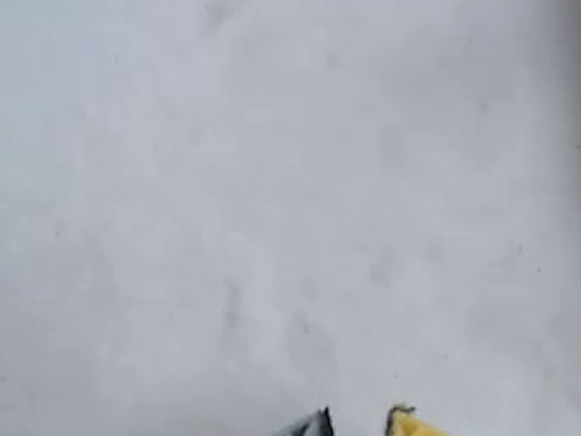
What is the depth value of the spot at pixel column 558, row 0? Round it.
approximately 9 in
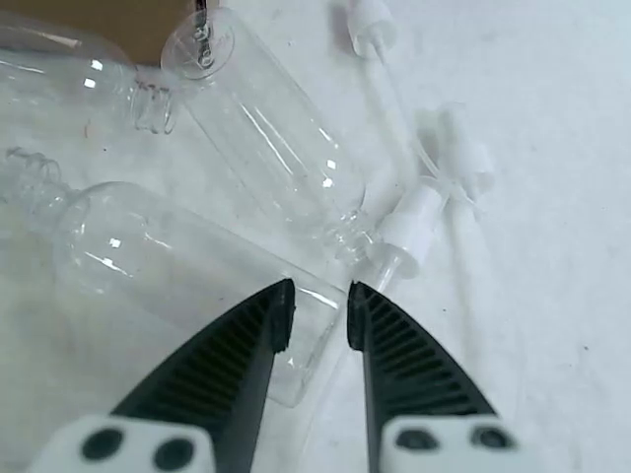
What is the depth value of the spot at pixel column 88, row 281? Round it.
approximately 7 in
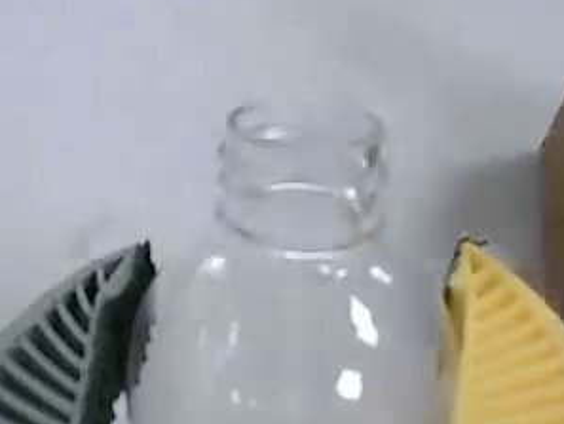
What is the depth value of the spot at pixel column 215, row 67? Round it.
approximately 12 in
